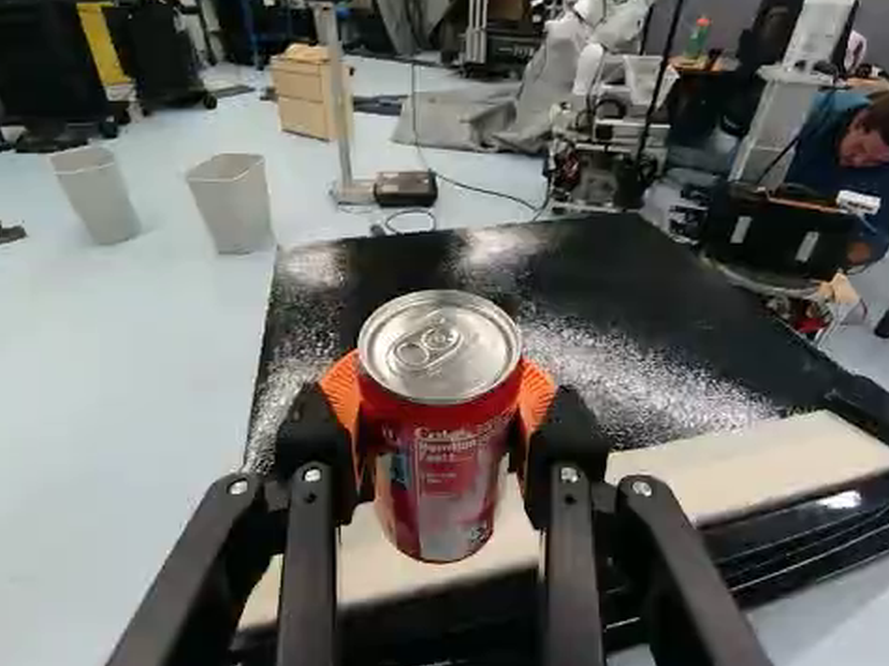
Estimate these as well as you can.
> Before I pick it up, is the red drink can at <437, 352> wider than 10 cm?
nope
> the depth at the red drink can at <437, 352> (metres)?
0.158
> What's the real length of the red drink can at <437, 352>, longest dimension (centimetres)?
11.7
